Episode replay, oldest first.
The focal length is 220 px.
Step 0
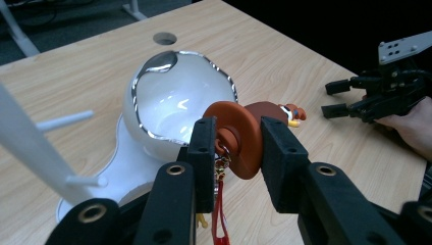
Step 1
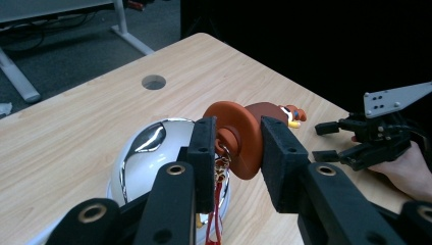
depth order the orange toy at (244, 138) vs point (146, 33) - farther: point (146, 33)
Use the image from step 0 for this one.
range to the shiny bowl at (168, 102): 0.305 metres
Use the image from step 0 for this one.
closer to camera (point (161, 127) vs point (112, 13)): point (161, 127)
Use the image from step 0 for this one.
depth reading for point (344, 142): 0.358 metres
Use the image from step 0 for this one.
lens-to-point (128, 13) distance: 1.750 metres
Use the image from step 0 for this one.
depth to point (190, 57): 0.277 metres
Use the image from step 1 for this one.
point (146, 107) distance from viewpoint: 0.415 metres
